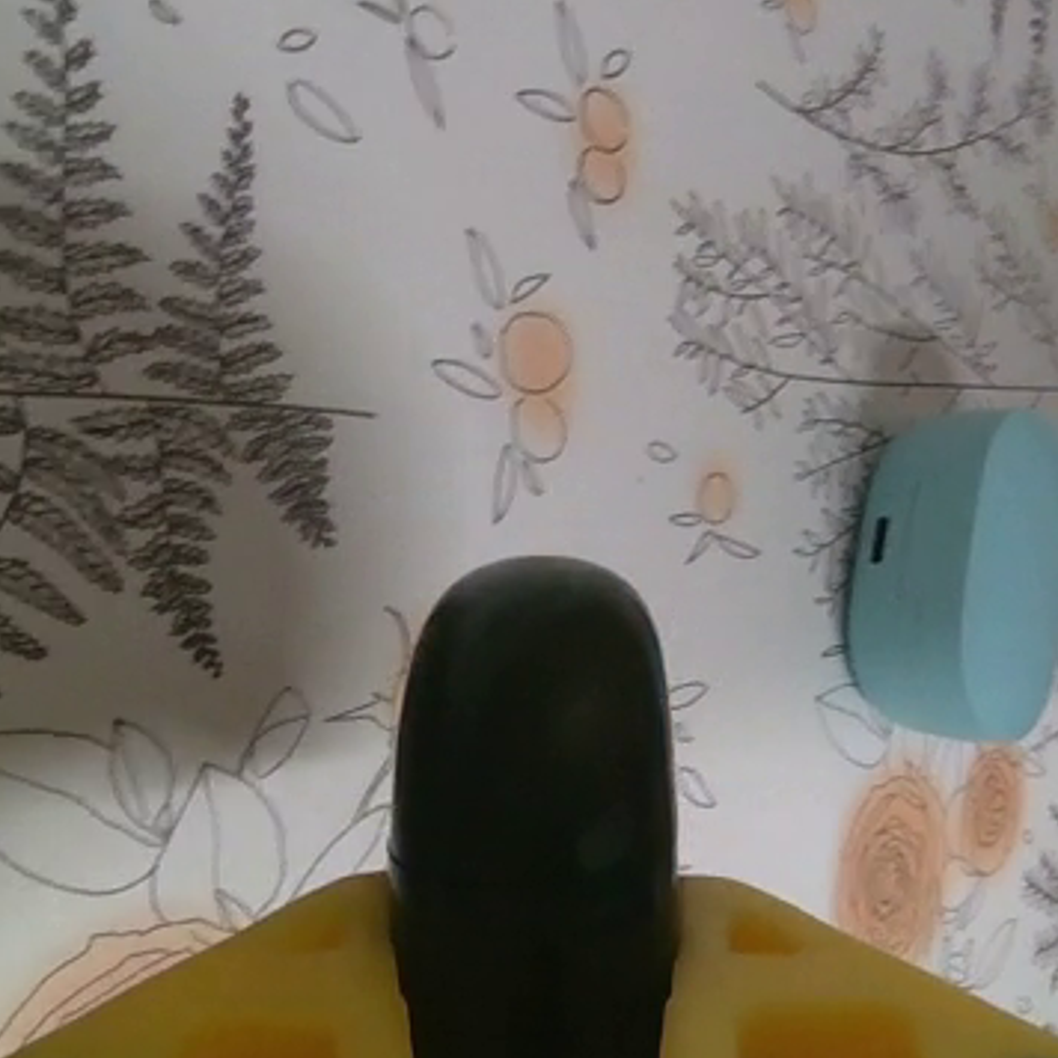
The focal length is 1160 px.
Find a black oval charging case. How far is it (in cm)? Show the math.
Pixel: (536, 878)
Edge pixels: (393, 878), (676, 878)
Size in the image = 676 - 393 = 283 px
Physical size ≈ 1.8 cm
Depth = focal length * physical size / size in the image = 1160 * 1.8 / 283 = 7.4 cm
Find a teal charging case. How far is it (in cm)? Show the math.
Pixel: (961, 572)
Edge pixels: (942, 735), (978, 410)
Size in the image = sqrt((978 - 942)^2 + (735 - 410)^2) = 327 px
Physical size ≈ 5.6 cm
Depth = focal length * physical size / size in the image = 1160 * 5.6 / 327 = 19.9 cm
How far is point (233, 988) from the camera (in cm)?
7.1
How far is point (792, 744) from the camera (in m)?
0.20
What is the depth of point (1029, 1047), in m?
0.07
